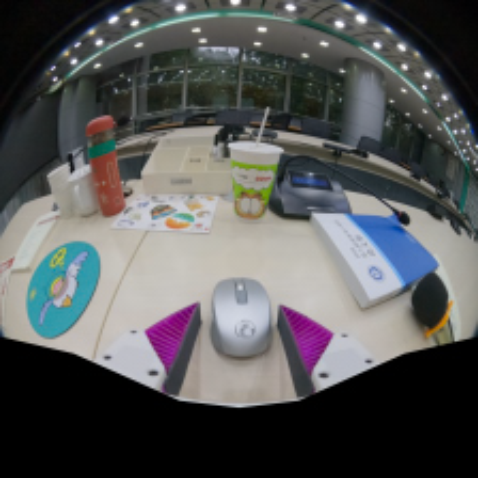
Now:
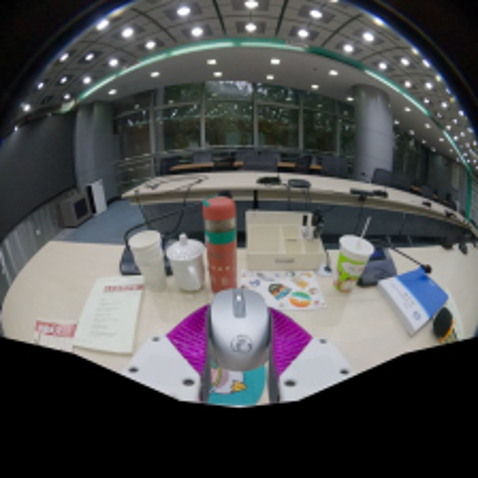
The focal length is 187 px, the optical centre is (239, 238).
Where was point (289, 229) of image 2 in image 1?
[197, 150]
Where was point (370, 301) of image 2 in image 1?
[290, 237]
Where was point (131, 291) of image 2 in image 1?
[50, 221]
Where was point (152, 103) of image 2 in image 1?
[136, 70]
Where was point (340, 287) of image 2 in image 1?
[237, 208]
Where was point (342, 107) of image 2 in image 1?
[334, 79]
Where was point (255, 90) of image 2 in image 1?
[242, 56]
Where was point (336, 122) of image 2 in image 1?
[326, 91]
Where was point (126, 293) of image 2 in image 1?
[47, 223]
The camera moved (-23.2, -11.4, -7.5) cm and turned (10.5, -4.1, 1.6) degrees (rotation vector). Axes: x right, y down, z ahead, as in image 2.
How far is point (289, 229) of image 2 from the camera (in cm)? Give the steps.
Match in image 1: (197, 150)
Lens distortion: too large to triangulate
Depth by eye ≈ 55.3 cm
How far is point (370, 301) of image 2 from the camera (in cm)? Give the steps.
Match in image 1: (290, 237)
Lens distortion: too large to triangulate
Depth by eye ≈ 37.8 cm
